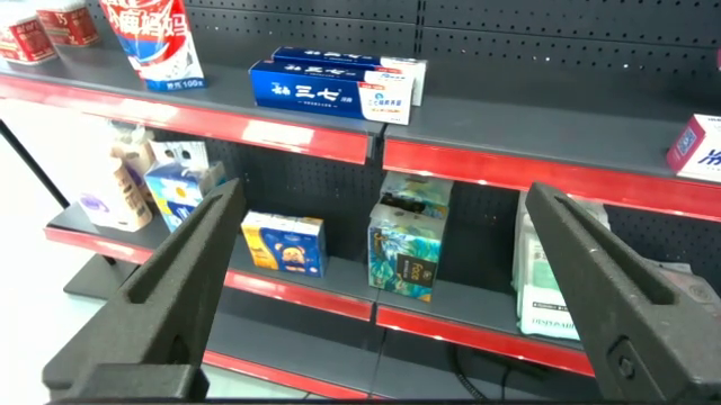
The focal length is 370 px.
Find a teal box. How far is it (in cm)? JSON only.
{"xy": [403, 232], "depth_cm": 64.9}
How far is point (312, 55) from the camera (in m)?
0.545
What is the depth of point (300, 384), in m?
1.010
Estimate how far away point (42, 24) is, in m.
0.695
